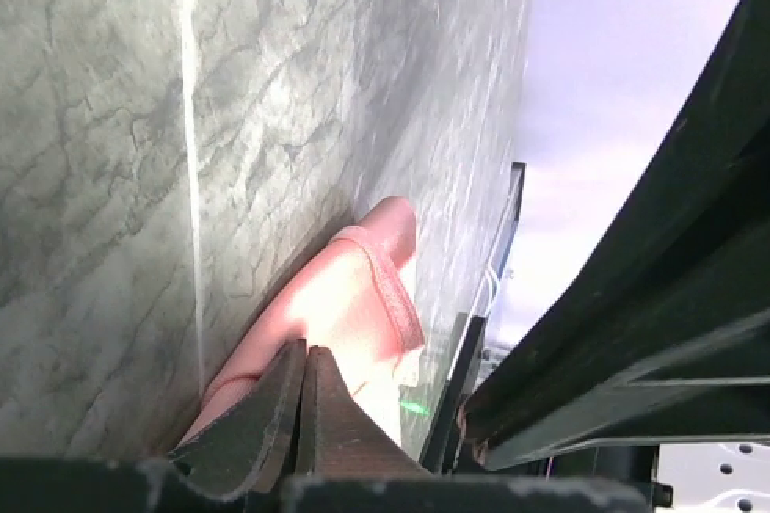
Question: How far are the tips of the gripper jaws from the pink cloth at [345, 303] in centimetres?
Answer: Distance is 1.9 cm.

